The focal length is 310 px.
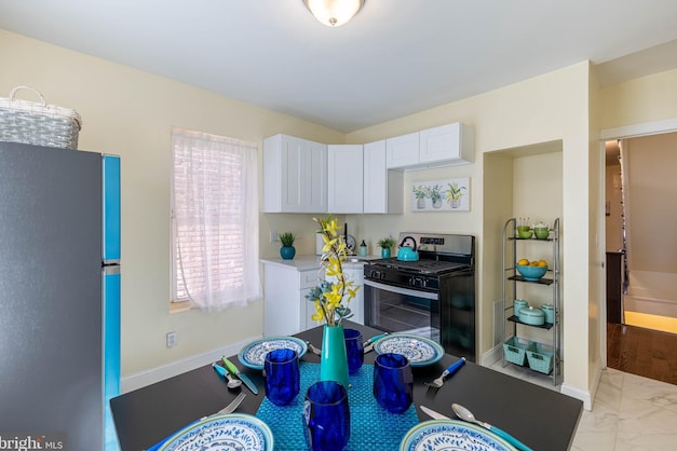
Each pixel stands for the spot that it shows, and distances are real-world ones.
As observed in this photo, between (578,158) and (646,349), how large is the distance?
2.34m

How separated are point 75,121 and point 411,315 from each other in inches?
95.2

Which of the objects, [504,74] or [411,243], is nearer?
[504,74]

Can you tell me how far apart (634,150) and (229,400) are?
591 cm

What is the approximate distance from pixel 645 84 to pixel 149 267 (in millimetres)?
4108

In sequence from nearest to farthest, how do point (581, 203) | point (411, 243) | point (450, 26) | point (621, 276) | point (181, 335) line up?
point (450, 26) → point (581, 203) → point (181, 335) → point (411, 243) → point (621, 276)

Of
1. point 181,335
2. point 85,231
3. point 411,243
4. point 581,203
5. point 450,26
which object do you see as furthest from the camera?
point 411,243

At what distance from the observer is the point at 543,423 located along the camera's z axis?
0.77 meters

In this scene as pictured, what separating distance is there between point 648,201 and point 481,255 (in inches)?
144

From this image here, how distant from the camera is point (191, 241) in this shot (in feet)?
8.55

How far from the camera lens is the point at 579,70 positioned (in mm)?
2175

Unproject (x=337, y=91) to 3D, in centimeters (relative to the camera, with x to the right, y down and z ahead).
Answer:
(-1, -116, 266)

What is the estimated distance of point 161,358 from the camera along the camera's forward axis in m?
2.46

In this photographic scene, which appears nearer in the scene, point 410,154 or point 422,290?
point 422,290

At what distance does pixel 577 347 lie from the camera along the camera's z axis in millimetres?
2186

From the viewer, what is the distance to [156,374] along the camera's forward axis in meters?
2.40

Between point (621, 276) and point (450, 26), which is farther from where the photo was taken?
point (621, 276)

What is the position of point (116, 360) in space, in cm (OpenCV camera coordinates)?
(-86, 53, 119)

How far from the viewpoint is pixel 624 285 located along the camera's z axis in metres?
4.36

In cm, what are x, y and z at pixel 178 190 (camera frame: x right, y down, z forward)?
(-132, -29, 253)

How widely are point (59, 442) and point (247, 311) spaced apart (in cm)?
197

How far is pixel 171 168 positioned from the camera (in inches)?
97.9

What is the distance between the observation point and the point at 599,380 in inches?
97.7
